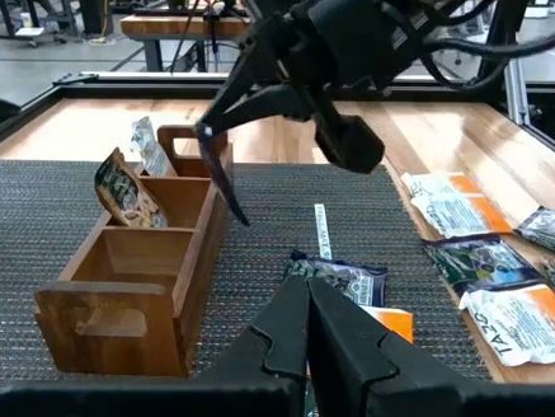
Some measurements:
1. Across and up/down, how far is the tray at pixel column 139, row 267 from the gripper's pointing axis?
left: 11.2 centimeters; down: 7.7 centimeters
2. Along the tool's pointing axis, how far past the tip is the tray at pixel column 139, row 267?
about 18.0 centimeters
